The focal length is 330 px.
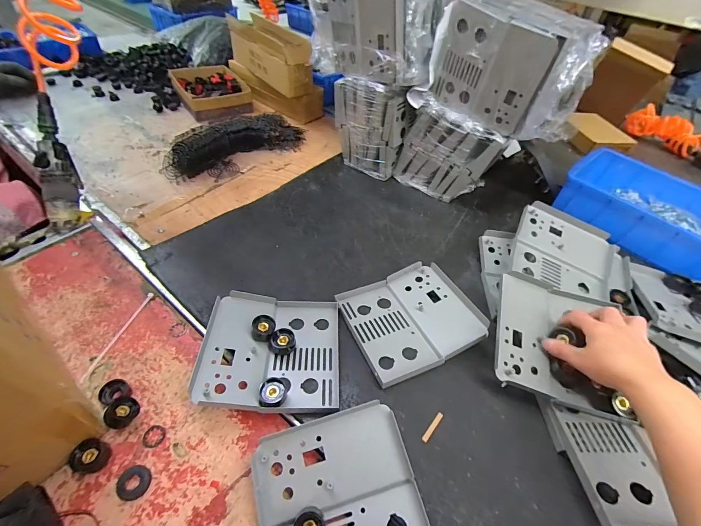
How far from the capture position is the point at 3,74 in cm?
78.7

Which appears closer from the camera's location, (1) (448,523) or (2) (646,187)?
(1) (448,523)

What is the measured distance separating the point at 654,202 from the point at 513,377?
1.892 feet

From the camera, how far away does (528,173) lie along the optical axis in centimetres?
77.3

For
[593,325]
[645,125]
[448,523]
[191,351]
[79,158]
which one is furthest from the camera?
[645,125]

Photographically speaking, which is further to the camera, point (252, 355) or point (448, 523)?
point (252, 355)

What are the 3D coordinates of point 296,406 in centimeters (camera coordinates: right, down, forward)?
(-6.5, 17.2, 39.4)

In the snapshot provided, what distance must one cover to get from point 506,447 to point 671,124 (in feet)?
3.60

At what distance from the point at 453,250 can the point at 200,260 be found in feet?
1.41

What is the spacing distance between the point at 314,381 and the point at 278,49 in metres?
0.75

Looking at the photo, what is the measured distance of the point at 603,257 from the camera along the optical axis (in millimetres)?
546

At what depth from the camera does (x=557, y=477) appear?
0.36m

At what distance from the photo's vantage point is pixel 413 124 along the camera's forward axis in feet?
2.17

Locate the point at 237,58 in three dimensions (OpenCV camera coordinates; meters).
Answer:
(-0.334, -0.602, 0.970)

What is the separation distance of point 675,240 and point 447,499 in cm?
58.4

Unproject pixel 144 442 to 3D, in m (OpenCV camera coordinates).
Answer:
(-0.239, 0.208, 0.380)

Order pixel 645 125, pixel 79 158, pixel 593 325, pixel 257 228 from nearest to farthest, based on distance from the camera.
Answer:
pixel 593 325 < pixel 257 228 < pixel 79 158 < pixel 645 125

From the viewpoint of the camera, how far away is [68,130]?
75.9 centimetres

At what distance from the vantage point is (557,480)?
36.1cm

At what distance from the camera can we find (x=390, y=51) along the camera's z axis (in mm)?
566

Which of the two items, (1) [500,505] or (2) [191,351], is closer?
(1) [500,505]

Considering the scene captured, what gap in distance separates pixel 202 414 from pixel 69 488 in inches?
5.56

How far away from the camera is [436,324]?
47.0cm
